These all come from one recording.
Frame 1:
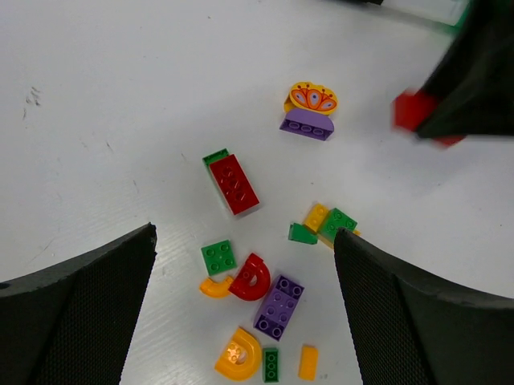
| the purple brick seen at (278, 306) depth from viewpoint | 34.0 centimeters. |
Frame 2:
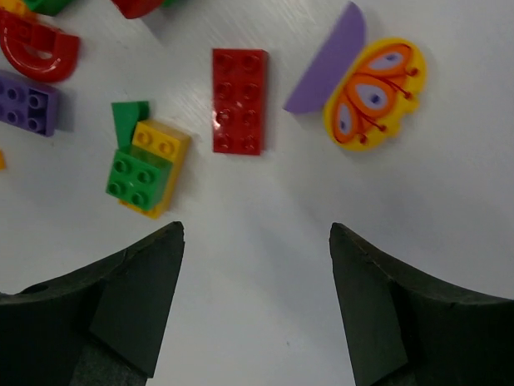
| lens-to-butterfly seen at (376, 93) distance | 17.2 centimeters. |
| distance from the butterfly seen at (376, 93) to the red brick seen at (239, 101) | 7.9 centimeters. |
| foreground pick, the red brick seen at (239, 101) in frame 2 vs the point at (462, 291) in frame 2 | The point at (462, 291) in frame 2. |
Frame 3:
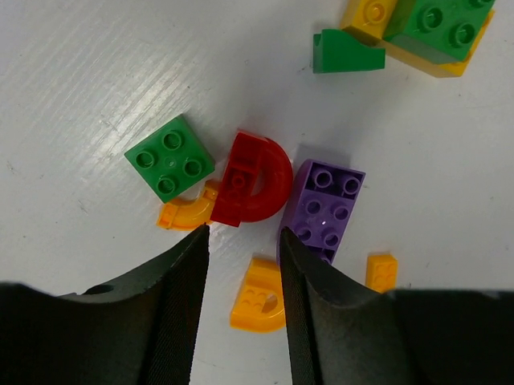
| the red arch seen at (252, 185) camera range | 16.3 centimeters. |
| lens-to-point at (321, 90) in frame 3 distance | 16.8 centimeters. |
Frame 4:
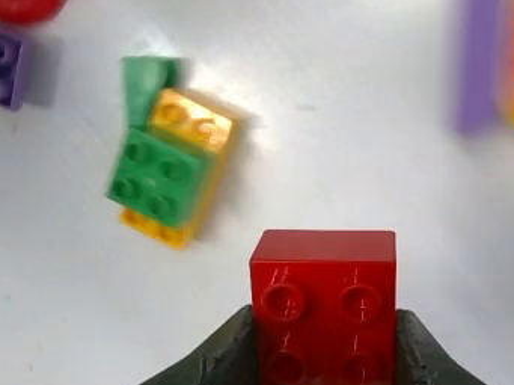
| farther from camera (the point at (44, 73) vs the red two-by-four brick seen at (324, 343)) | The point at (44, 73). |
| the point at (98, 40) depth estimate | 27.8 centimeters. |
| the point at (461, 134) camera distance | 23.9 centimeters. |
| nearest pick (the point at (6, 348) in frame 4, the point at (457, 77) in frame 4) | The point at (457, 77) in frame 4. |
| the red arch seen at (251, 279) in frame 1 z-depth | 34.7 centimeters. |
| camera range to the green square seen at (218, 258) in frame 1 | 34.2 centimeters. |
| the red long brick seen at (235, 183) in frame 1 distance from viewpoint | 35.4 centimeters. |
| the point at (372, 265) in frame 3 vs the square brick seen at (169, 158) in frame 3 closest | The square brick seen at (169, 158) in frame 3. |
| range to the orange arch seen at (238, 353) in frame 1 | 33.4 centimeters. |
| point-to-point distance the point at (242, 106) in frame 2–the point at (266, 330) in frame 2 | 18.6 centimeters. |
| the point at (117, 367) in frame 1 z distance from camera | 11.1 centimeters. |
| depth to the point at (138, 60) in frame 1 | 40.0 centimeters. |
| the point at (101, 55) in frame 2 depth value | 22.5 centimeters. |
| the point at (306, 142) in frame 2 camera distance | 21.8 centimeters. |
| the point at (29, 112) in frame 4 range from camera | 29.5 centimeters. |
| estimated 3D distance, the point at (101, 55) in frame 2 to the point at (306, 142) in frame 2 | 15.3 centimeters. |
